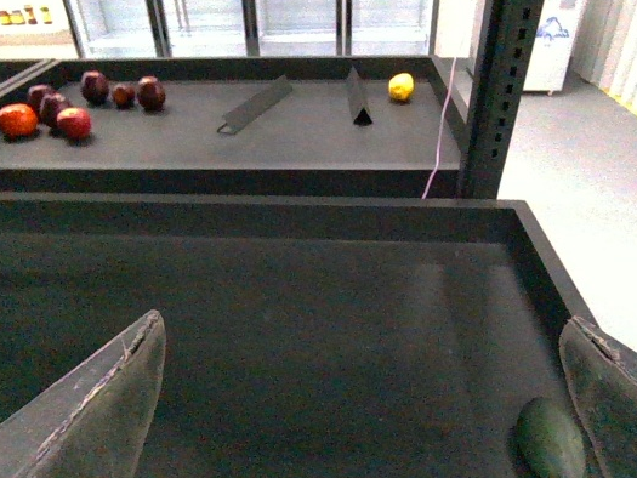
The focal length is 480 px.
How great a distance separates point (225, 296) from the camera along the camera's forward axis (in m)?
0.707

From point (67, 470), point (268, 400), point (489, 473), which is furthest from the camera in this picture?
point (268, 400)

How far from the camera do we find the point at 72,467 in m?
0.070

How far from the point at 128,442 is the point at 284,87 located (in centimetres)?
142.8

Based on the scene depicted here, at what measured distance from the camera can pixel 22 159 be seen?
1.092 metres

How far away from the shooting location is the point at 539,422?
1.571 feet

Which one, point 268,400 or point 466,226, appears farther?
point 466,226

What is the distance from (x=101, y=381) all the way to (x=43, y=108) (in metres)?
1.378

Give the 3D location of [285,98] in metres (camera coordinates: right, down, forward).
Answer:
(-0.095, -0.407, 1.393)

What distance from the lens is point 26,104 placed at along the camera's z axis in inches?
52.55

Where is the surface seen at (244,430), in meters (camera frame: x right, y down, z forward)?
(-0.080, 0.208, 0.530)

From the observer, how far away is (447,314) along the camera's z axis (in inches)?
26.46

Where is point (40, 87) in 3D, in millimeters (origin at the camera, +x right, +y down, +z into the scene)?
(-741, -403, 1272)

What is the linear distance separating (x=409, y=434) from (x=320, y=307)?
22.1 centimetres

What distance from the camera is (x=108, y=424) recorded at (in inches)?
3.07

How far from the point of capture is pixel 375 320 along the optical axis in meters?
0.662

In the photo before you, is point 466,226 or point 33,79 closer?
point 466,226

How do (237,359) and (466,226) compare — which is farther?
(466,226)

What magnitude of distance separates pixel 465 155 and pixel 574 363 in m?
0.748

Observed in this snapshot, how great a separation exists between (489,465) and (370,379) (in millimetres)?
157

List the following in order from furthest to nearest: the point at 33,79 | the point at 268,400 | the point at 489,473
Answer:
the point at 33,79 → the point at 268,400 → the point at 489,473

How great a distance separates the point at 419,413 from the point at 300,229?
0.372m

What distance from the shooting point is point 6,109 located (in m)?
1.198
